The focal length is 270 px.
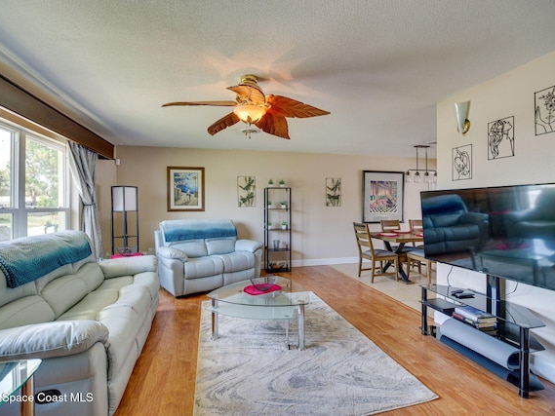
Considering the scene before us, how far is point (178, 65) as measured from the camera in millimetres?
2000

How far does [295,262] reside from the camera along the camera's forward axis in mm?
5453

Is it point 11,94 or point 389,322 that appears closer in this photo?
point 11,94

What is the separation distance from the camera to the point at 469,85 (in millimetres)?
2379

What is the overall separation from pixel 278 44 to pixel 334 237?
444cm

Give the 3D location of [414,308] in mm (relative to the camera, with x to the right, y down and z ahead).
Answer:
(1623, 1197, 3212)

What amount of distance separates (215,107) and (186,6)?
4.77 feet

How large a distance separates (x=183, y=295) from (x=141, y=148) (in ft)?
8.95

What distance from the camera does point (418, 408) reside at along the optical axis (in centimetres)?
164

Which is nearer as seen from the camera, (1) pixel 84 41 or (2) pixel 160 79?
(1) pixel 84 41

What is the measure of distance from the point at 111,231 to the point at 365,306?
4.02 m

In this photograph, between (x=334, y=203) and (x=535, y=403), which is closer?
(x=535, y=403)

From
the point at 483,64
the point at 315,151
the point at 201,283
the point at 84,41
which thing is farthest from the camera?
the point at 315,151

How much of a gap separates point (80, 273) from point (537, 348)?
363 centimetres

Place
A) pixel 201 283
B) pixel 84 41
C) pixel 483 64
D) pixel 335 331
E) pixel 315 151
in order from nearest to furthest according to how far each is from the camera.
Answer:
pixel 84 41 < pixel 483 64 < pixel 335 331 < pixel 201 283 < pixel 315 151

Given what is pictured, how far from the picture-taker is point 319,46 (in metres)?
1.76

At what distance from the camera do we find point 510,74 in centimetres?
214

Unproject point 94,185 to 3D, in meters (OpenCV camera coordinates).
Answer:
(-2.55, -0.31, 3.70)

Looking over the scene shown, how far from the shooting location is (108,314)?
1912mm

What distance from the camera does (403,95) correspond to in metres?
2.60

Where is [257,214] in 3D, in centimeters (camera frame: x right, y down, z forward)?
(-41, 14, 527)

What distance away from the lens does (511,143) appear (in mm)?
2152

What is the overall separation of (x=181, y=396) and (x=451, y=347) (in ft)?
7.09
